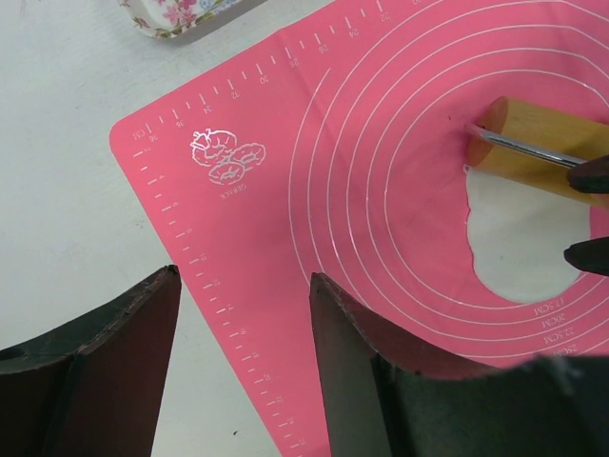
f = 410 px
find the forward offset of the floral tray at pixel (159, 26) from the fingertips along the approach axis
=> The floral tray at pixel (159, 26) is 16.4 centimeters ahead.
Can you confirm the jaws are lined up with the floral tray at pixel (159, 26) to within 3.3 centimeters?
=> no
